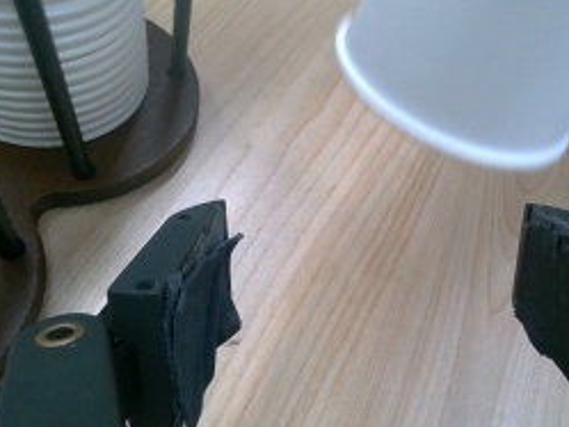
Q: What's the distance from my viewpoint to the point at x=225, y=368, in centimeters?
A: From where the picture was taken, the point at x=225, y=368 is about 17.3 centimeters away.
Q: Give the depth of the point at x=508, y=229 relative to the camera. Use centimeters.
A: In this image, the depth of the point at x=508, y=229 is roughly 23.0 centimeters.
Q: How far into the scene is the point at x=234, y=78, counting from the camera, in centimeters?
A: The camera sees the point at x=234, y=78 at a depth of 24.7 centimeters.
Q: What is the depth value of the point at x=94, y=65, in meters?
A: The camera sees the point at x=94, y=65 at a depth of 0.174 meters.
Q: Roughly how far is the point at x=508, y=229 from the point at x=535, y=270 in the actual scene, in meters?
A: The 3D distance between the point at x=508, y=229 and the point at x=535, y=270 comes to 0.147 meters.
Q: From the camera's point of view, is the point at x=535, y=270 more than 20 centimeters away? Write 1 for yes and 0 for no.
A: 0
